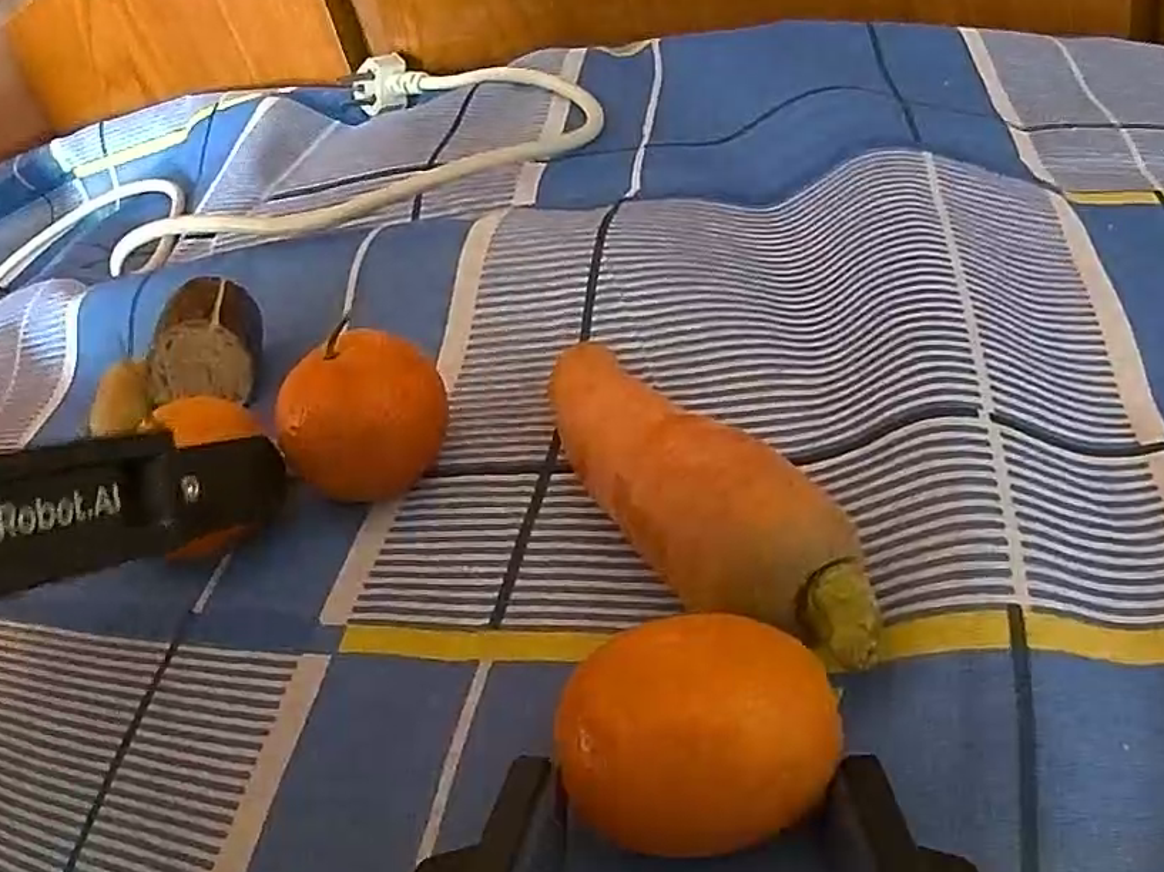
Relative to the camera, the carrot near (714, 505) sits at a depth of 13.8 centimetres.
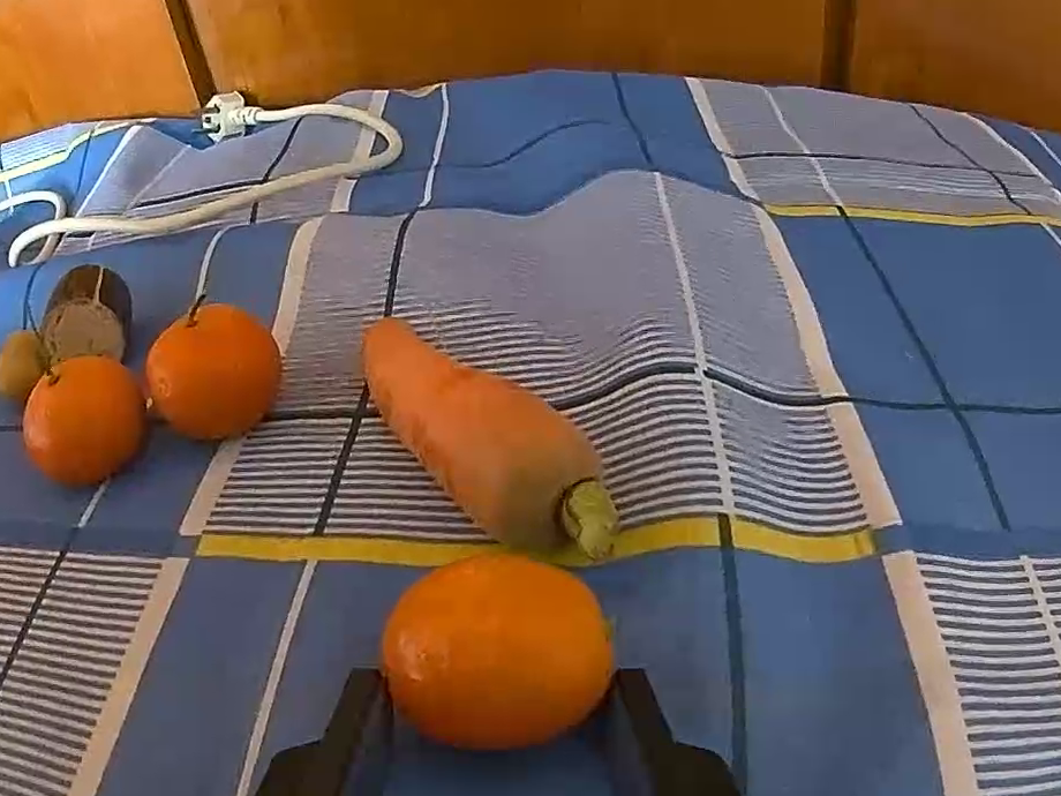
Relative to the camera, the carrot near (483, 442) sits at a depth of 14.5 centimetres.
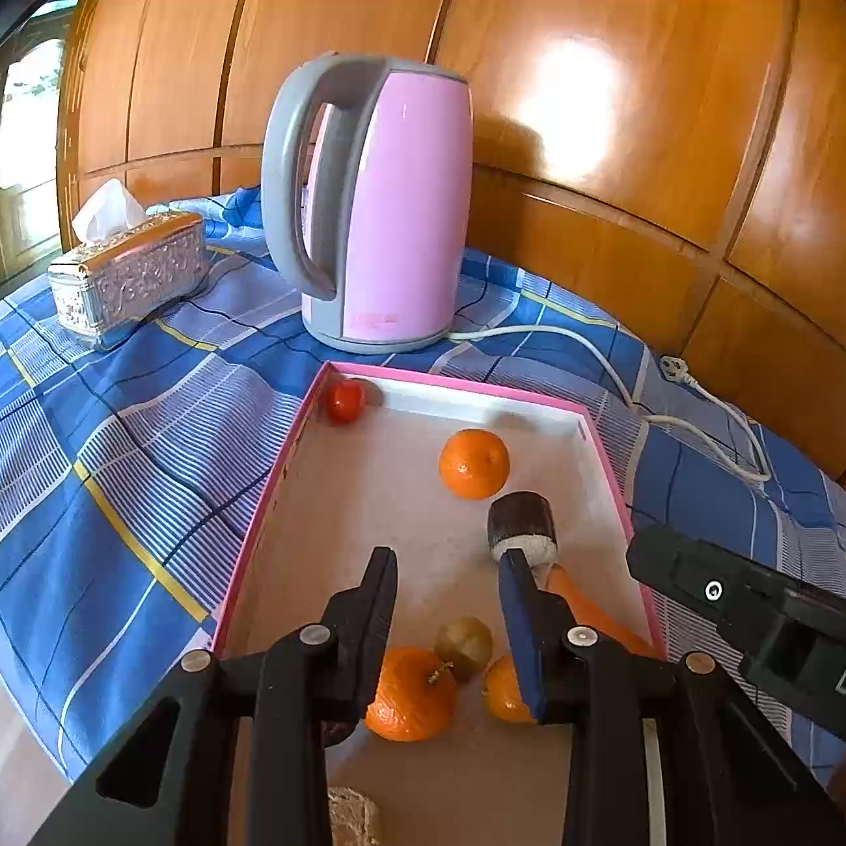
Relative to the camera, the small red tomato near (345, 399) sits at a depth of 24.4 centimetres.
